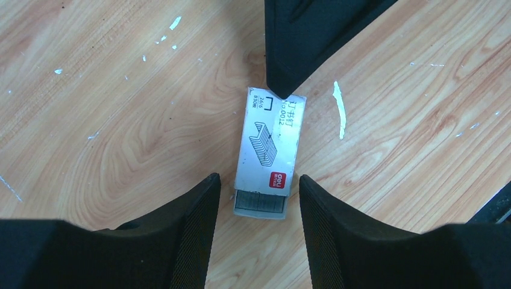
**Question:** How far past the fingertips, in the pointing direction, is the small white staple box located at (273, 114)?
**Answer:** Around 1.9 cm

